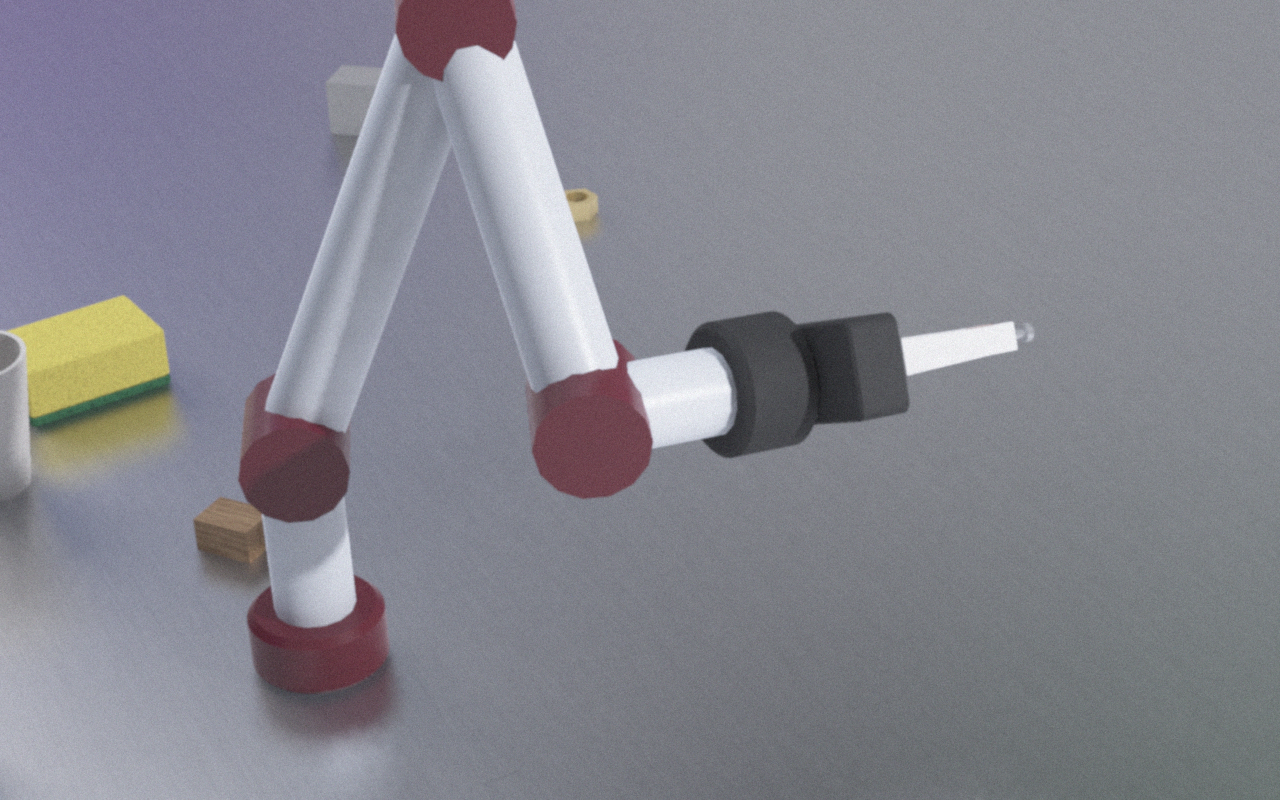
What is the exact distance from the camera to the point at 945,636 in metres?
1.408

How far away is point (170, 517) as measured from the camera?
1546 mm

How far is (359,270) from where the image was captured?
1.278 metres

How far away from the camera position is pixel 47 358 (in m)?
1.640

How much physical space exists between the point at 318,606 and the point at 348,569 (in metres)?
0.025

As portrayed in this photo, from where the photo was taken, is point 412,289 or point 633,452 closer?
point 633,452

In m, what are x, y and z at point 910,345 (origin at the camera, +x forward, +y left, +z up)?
(1.300, -0.135, 0.027)

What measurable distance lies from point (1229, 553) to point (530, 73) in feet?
2.795

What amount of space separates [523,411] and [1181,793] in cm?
52.6

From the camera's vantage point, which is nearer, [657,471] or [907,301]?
[657,471]

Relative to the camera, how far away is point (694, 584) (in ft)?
4.795

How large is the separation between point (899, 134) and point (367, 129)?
0.801 meters

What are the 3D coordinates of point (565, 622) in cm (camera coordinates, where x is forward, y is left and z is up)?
(143.4, 4.1, -12.3)

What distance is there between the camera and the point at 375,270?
1.279 meters

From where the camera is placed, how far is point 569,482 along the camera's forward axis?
1220 millimetres

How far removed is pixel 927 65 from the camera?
2099mm

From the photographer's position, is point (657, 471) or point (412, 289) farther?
point (412, 289)
